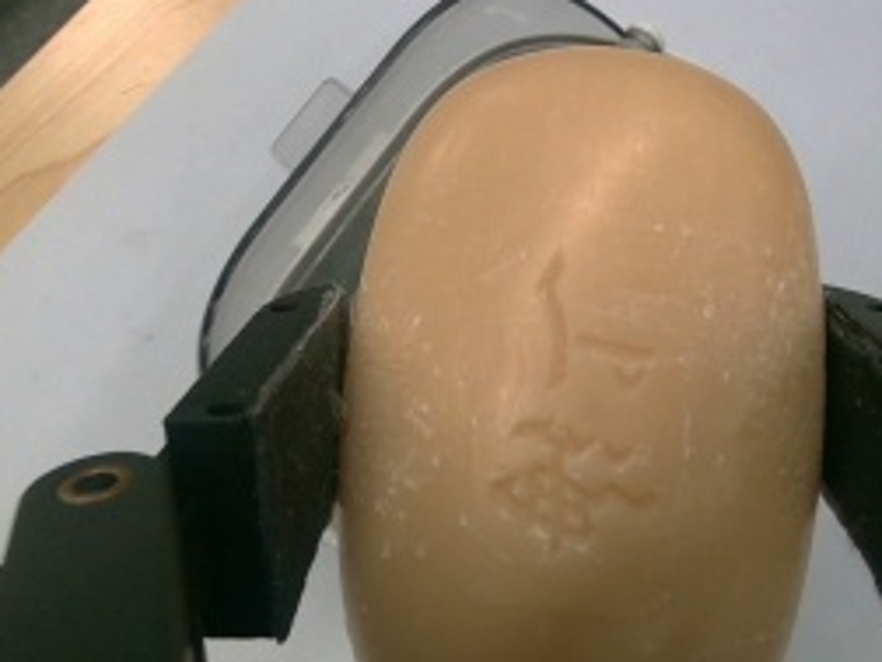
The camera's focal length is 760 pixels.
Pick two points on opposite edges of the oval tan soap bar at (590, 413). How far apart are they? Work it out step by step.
Real size ≈ 5.6 cm
Opposite edges: (349, 399), (821, 427)
Size in pixels = sqrt((821 - 349)^2 + (427 - 399)^2) = 473 px
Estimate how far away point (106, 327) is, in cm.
21.4
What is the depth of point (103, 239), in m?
0.220
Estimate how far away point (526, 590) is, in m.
0.077
